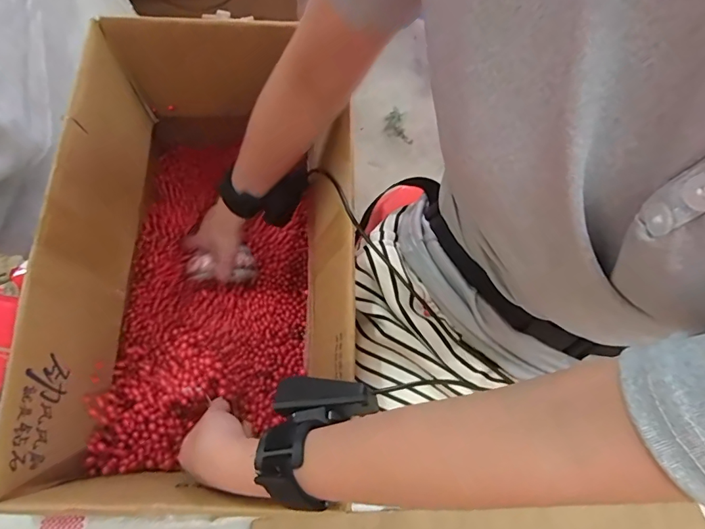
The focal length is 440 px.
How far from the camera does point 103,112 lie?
0.429 meters

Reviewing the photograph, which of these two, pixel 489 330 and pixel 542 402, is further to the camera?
pixel 489 330

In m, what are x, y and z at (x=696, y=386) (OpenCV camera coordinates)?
(0.120, 0.043, 0.164)

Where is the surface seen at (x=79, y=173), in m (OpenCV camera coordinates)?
(-0.254, -0.085, 0.391)

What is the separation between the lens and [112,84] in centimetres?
43.6

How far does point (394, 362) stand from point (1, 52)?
615 mm

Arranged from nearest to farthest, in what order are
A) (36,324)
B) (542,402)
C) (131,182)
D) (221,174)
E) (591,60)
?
(591,60), (542,402), (36,324), (131,182), (221,174)

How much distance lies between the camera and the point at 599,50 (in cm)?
16.0

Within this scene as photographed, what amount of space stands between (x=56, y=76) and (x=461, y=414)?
2.477 ft

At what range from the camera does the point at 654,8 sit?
15.2 centimetres

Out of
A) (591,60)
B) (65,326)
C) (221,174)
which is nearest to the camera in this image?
(591,60)

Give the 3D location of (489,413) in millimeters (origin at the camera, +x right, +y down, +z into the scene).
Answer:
(65, 72, 213)

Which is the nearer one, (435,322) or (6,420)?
(6,420)

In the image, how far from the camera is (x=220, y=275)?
0.548 meters

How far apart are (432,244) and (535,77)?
0.722 ft

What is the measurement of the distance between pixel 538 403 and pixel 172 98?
49.7cm

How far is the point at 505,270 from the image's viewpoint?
30.1 centimetres

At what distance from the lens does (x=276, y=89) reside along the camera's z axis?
0.382 m

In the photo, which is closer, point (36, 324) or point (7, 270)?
point (36, 324)

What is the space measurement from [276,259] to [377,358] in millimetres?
239

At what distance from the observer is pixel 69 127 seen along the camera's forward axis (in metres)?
0.379

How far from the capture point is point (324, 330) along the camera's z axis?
1.287 feet

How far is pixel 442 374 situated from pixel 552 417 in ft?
0.639
